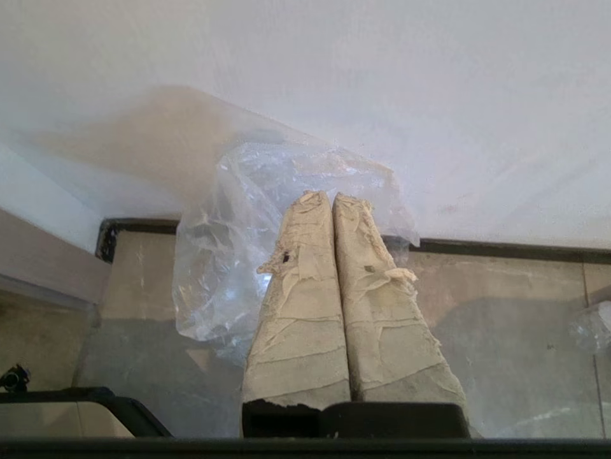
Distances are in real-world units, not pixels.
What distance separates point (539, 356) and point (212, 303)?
0.522m

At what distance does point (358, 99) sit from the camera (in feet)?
1.168

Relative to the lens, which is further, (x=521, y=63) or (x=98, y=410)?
(x=98, y=410)

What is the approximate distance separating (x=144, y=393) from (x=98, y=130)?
0.421 metres

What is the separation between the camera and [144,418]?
46.1cm

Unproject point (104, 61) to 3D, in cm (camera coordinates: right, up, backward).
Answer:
(-16.6, 13.8, -33.4)

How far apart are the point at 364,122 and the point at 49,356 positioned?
62.7cm

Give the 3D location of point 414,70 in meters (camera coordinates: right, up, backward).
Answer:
(0.083, 0.121, -0.317)

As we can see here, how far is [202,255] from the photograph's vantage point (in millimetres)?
438

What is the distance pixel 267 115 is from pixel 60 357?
0.554 metres

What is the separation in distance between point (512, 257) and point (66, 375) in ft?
2.475

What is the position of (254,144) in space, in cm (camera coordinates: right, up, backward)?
(-5.4, 8.9, -43.0)

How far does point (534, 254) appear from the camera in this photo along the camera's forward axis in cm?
68.6

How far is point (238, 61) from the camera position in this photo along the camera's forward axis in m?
0.323

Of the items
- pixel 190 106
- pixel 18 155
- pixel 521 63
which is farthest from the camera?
pixel 18 155

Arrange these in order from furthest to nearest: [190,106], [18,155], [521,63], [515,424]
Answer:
[515,424] > [18,155] > [190,106] > [521,63]

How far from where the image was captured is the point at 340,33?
0.947 ft

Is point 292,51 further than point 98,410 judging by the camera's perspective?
No

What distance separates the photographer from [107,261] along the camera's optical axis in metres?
0.711

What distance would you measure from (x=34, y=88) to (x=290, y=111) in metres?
0.238

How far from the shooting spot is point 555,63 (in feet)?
0.979

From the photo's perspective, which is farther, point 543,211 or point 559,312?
point 559,312

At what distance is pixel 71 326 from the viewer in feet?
2.212
